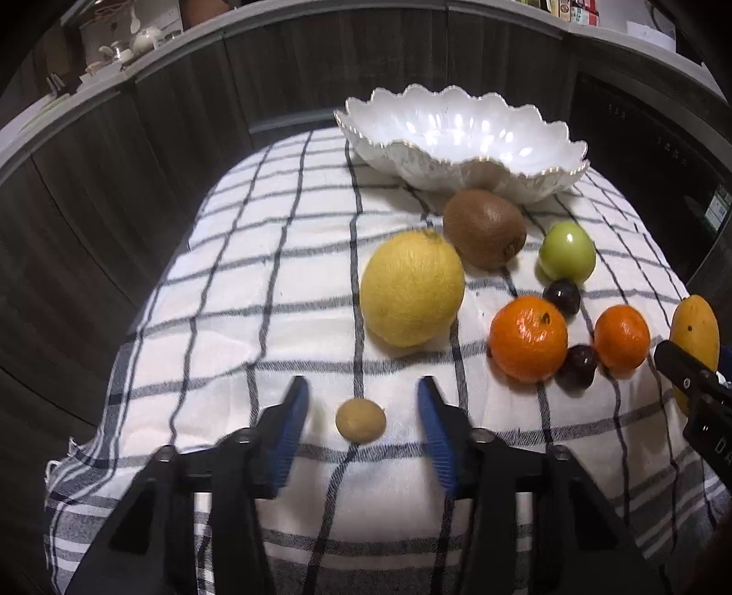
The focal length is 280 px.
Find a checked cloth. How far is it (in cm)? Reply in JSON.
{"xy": [256, 293], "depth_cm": 19.4}
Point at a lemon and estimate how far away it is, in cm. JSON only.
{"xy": [412, 289], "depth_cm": 12.1}
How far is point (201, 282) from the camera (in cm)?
20.7
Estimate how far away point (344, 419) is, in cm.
12.2
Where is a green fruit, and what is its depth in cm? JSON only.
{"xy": [567, 252], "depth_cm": 15.2}
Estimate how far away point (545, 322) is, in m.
0.121
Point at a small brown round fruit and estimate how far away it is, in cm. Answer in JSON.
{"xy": [360, 420], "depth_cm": 12.0}
